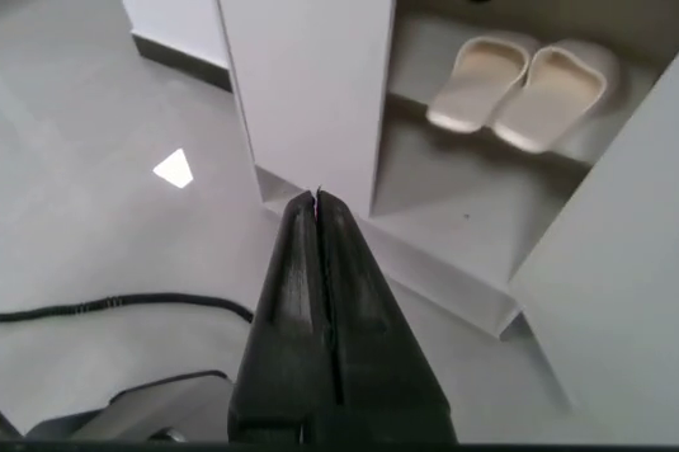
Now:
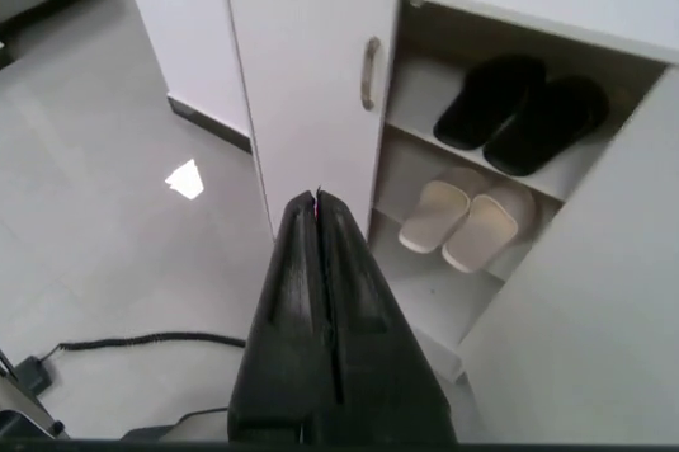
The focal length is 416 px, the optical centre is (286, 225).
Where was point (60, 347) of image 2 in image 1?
out of view
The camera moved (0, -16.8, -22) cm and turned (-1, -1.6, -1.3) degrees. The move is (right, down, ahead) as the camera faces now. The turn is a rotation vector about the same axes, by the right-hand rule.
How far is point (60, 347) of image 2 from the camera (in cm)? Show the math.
Same point in image 1: out of view, so can't triangulate
Depth ≈ 119.2 cm
